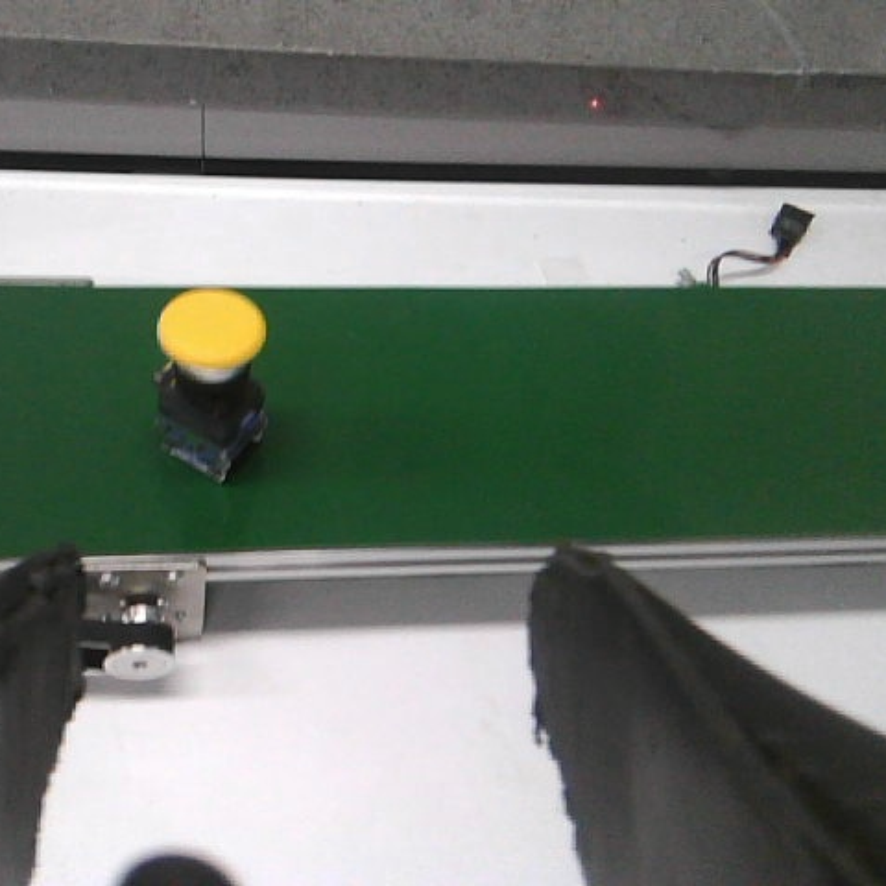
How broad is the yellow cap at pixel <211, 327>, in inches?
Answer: About 1.5 in across.
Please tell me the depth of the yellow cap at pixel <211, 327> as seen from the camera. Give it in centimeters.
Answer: 32.2 cm.
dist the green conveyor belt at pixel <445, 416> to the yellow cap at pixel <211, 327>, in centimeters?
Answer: It's about 12.6 cm.
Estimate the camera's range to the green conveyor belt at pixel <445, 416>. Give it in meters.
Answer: 0.399 m, roughly.
